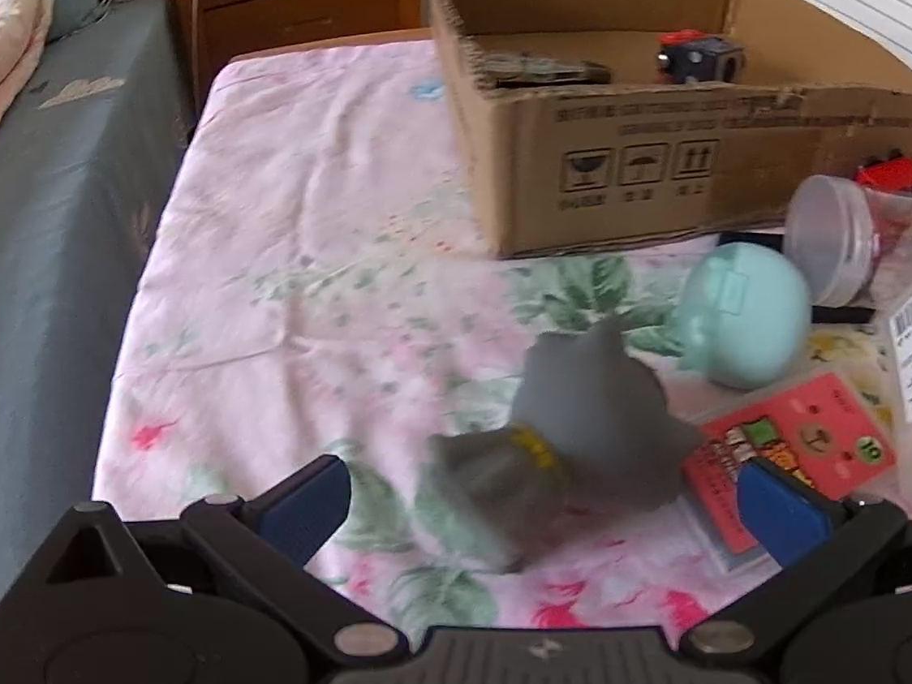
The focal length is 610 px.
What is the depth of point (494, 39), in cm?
40.7
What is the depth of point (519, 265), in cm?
25.2
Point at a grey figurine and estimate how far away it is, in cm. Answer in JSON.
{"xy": [593, 438], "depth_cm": 15.6}
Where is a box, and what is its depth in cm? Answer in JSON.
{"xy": [634, 160], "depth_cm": 23.4}
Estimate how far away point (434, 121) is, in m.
0.339
